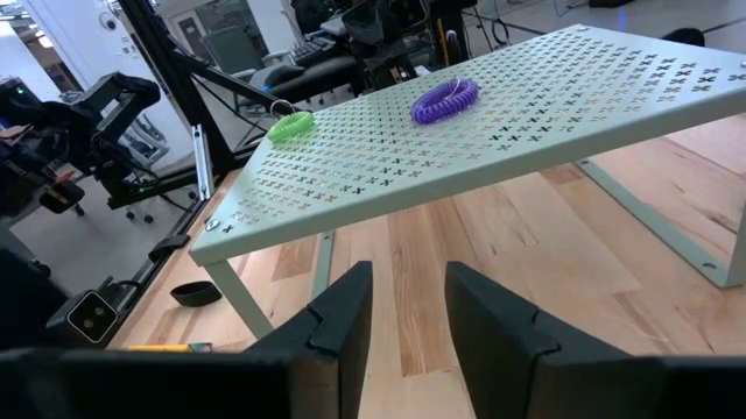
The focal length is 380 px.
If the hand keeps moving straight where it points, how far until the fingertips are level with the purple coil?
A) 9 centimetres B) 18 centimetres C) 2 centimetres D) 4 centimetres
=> B)
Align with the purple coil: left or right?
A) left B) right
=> B)
